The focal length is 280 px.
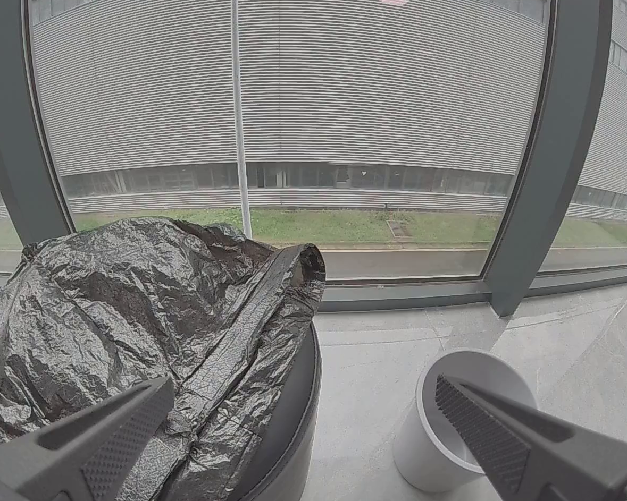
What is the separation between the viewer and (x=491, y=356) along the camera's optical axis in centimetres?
44.0

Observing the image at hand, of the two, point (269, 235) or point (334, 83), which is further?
point (269, 235)

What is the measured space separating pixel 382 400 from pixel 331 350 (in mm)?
187

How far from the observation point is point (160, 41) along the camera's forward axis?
489 mm

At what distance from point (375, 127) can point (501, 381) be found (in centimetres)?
62.5

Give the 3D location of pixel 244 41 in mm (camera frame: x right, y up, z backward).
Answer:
(-150, 470, -513)

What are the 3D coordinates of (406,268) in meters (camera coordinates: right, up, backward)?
(0.309, -0.061, -0.896)

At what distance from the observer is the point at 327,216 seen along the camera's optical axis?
77.2cm

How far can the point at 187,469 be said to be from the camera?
12.3cm

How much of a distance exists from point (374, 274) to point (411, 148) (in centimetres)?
41.2

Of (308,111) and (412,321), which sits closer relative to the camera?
(308,111)

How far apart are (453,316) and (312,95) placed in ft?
2.54

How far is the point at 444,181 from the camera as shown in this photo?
0.74 metres

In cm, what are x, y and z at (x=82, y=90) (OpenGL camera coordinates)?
(-60.2, 42.0, -51.3)

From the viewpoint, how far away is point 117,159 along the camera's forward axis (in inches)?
24.56

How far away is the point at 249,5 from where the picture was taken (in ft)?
1.53

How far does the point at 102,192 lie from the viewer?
66.5cm

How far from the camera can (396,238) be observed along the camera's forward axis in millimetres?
830

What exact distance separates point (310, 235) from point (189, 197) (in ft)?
1.18

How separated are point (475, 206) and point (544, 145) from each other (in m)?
0.28

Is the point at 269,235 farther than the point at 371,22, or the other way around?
the point at 269,235
